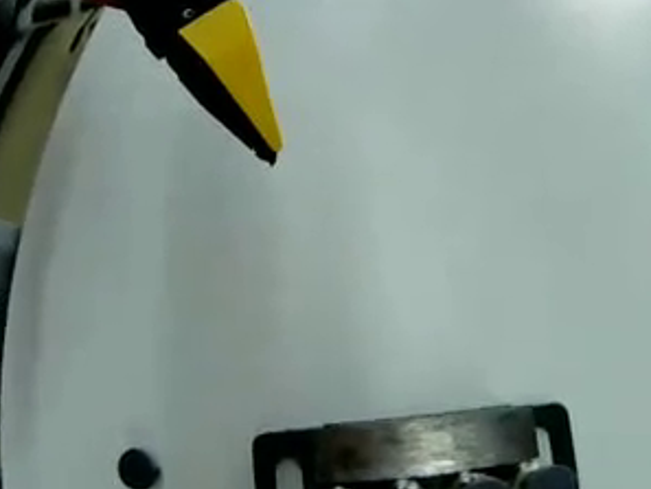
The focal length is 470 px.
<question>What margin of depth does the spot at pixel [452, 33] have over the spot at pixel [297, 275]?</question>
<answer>about 73 mm</answer>
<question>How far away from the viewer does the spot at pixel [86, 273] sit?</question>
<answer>about 236 mm</answer>
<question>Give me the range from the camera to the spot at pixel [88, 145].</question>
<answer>about 279 mm</answer>
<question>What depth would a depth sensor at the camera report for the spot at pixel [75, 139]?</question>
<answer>about 284 mm</answer>
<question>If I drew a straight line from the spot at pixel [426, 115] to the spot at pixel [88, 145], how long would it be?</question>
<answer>about 218 mm</answer>
